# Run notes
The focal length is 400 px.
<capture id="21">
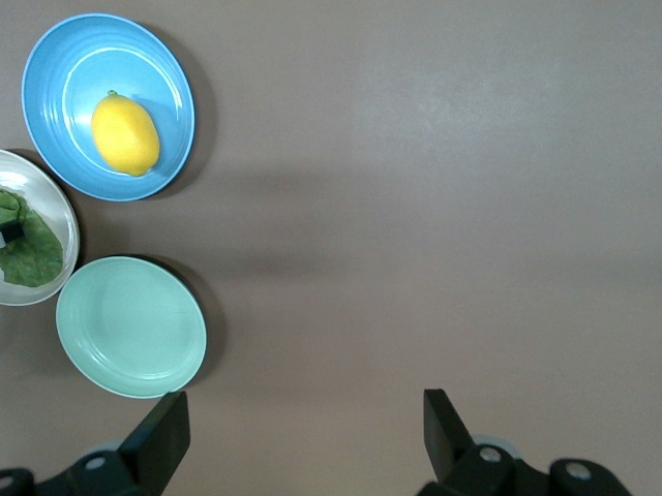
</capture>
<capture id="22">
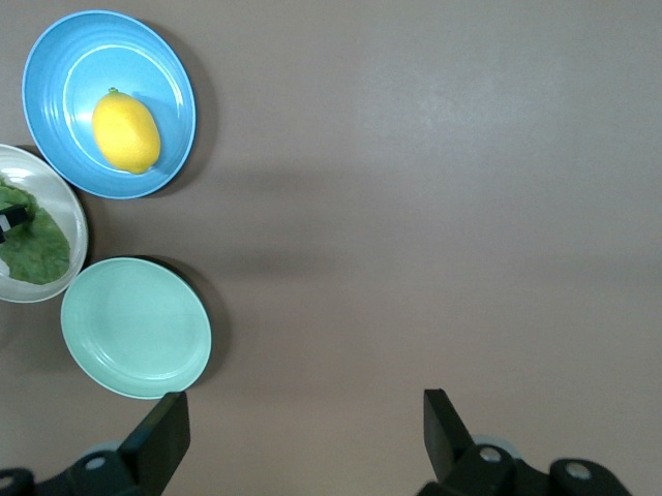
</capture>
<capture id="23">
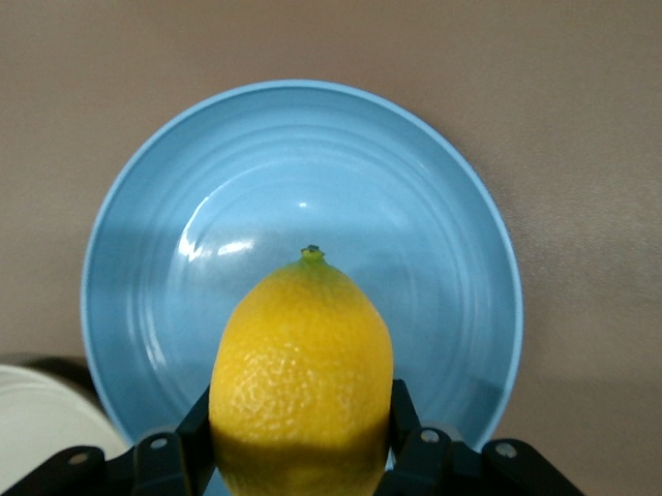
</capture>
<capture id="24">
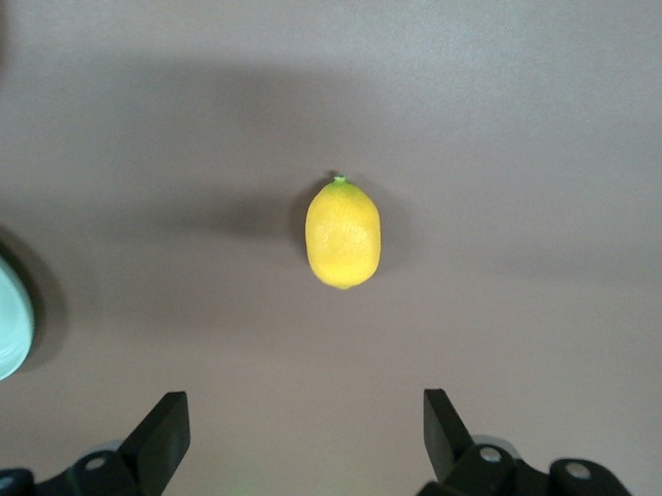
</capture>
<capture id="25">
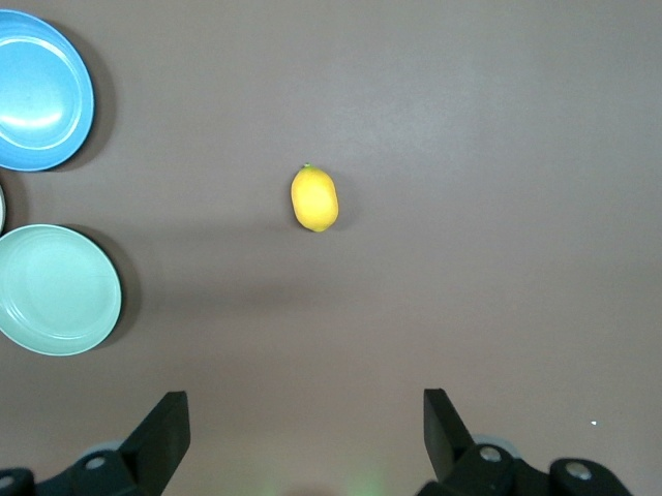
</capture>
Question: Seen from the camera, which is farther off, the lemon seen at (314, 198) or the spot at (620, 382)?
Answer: The spot at (620, 382).

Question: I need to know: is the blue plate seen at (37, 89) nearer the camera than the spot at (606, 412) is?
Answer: Yes.

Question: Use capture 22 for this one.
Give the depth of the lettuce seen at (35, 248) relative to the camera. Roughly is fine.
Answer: 499 mm.

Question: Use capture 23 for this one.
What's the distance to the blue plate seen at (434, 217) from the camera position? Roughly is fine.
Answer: 173 mm.

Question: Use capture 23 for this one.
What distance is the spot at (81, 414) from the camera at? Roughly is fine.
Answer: 211 mm.

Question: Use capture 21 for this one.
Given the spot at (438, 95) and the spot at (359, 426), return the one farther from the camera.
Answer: The spot at (359, 426).

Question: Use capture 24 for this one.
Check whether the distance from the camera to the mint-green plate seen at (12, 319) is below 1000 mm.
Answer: Yes.

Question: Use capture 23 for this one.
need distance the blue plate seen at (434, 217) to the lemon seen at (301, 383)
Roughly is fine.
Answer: 97 mm.

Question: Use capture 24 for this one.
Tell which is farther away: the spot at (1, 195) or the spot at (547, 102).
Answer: The spot at (1, 195).

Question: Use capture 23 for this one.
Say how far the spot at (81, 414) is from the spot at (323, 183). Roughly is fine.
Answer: 178 mm.

